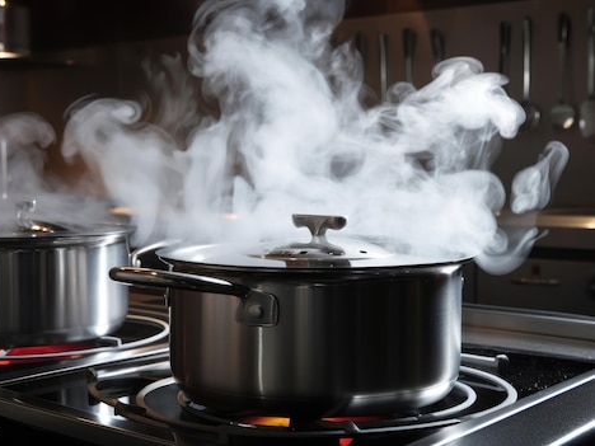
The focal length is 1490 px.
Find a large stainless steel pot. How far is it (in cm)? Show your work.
Position in the image: (310, 324)
Endpoints: (109, 273), (460, 334)
Apparent size = sqrt((460 - 109)^2 + (334 - 273)^2) = 356 px
Actual size: about 27.7 cm
Distance from the camera = focal length * actual size / apparent size = 1490 * 27.7 / 356 = 115.9 cm
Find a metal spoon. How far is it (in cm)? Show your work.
Position in the image: (562, 106)
Endpoints: (562, 128), (563, 13)
Apparent size = sqrt((563 - 562)^2 + (128 - 13)^2) = 115 px
Actual size: about 25.9 cm
Distance from the camera = focal length * actual size / apparent size = 1490 * 25.9 / 115 = 335.6 cm
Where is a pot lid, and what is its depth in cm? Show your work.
Position in the image: (301, 252)
Endpoints: (157, 252), (464, 259)
Apparent size = sqrt((464 - 157)^2 + (259 - 252)^2) = 307 px
Actual size: about 25.9 cm
Distance from the camera = focal length * actual size / apparent size = 1490 * 25.9 / 307 = 125.7 cm
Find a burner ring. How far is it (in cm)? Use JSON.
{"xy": [22, 357], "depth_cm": 140.9}
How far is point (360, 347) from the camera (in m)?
1.148
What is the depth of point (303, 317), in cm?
114.3
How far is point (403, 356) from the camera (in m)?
1.162
